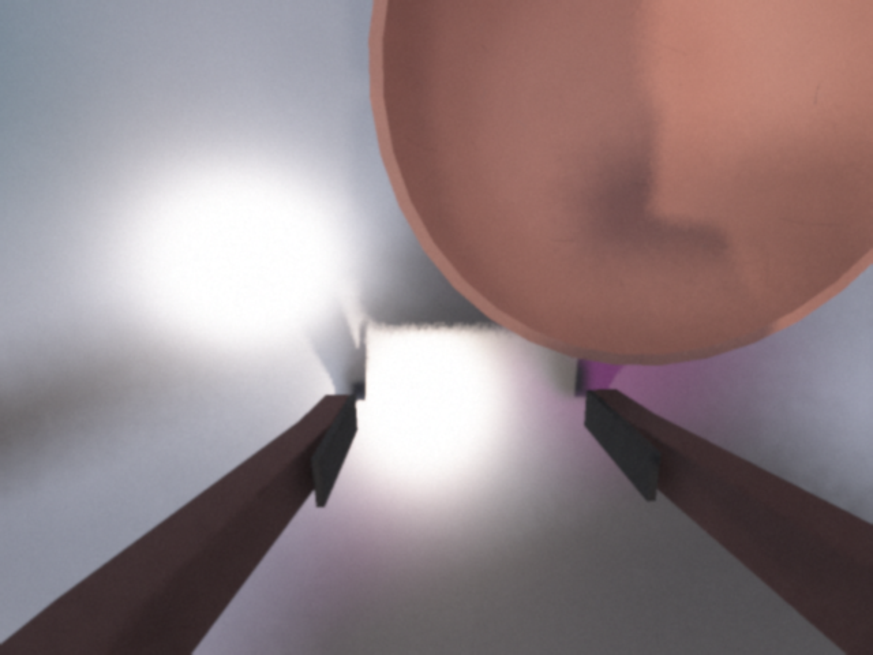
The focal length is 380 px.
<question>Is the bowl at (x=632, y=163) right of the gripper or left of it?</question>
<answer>right</answer>
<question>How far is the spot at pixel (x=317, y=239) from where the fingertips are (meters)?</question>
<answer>0.075 meters</answer>
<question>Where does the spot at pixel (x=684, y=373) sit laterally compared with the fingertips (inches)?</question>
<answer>3.0 inches right</answer>
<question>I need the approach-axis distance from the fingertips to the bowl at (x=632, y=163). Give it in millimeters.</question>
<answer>7 millimeters</answer>
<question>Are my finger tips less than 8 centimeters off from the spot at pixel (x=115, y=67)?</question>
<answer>no</answer>
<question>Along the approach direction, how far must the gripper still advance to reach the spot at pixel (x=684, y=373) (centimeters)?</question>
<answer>1.2 centimeters</answer>
